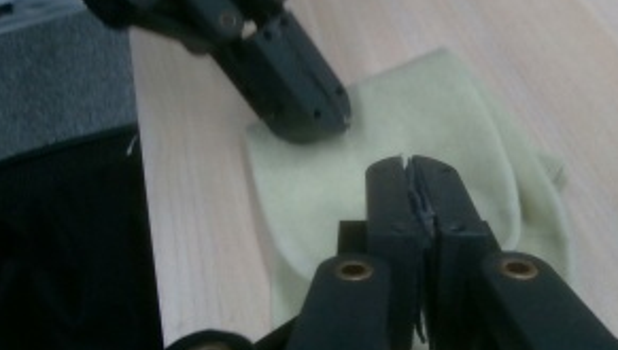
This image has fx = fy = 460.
Under 9 cm from the camera, the spot at pixel column 451, row 270? Return a boolean. -> true
Now find how far the spot at pixel column 357, row 185 is from the spot at pixel column 502, row 102. -> 6.9 cm
Say the depth of the spot at pixel column 294, row 62. -> 13.9 cm
Depth of the spot at pixel column 553, row 166 from the viewer? -> 15.1 cm
State how much farther from the camera the spot at pixel column 389, row 45 is than the spot at pixel column 357, row 185. -> 4.3 cm
What is the depth value of the spot at pixel column 391, row 128? -> 14.8 cm
